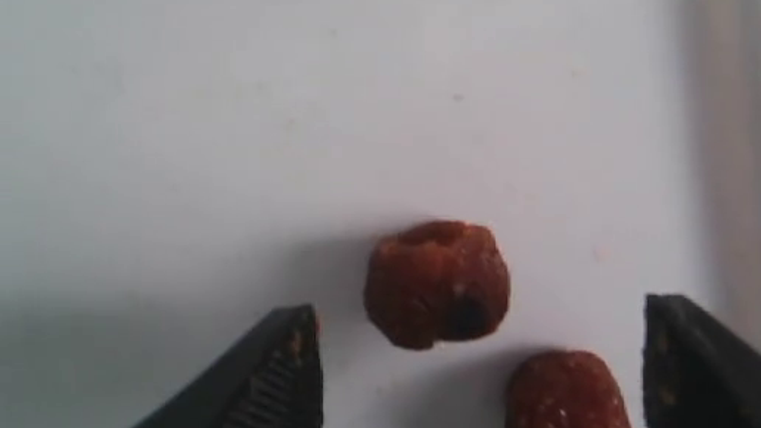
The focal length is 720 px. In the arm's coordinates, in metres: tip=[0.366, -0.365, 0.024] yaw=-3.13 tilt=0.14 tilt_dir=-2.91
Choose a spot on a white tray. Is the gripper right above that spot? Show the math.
White tray: at (283, 52)
Going straight down, the gripper lands at: (470, 319)
Error right in the image ≈ -0.031 m
Error up in the image ≈ 0.044 m
Image right, in the arm's axes = (cos(yaw), sin(yaw)) = (cos(-3.13), sin(-3.13)) = (-1.000, -0.012)
Image up, in the arm's axes = (-sin(yaw), cos(yaw)) = (0.012, -1.000)
Move = error right * image right + error up * image up = -0.031 * (-1.000, -0.012) + 0.044 * (0.012, -1.000) = (0.032, -0.044) m
Target = tip + move = (0.366, -0.365) + (0.032, -0.044) = (0.398, -0.409) m
Distance to move = sqrt(0.032^2 + (-0.044)^2) = 0.054 m
Lined up (within 0.02 m)? 0.054 >= 0.02, so no
